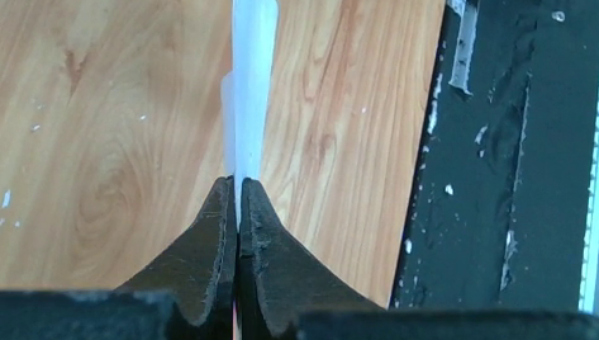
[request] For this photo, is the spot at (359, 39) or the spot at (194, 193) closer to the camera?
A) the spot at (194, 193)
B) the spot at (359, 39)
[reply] A
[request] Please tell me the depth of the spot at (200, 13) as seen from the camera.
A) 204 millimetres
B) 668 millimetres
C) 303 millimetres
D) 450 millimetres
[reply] C
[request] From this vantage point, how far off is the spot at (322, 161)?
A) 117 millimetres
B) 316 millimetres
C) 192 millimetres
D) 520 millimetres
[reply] B
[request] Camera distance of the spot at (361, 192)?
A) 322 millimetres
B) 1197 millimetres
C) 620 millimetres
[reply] A
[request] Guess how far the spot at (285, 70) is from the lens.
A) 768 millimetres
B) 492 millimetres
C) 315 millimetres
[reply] C
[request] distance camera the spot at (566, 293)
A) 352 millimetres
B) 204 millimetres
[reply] A
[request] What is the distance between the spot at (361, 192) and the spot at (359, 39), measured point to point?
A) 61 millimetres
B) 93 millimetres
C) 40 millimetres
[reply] B
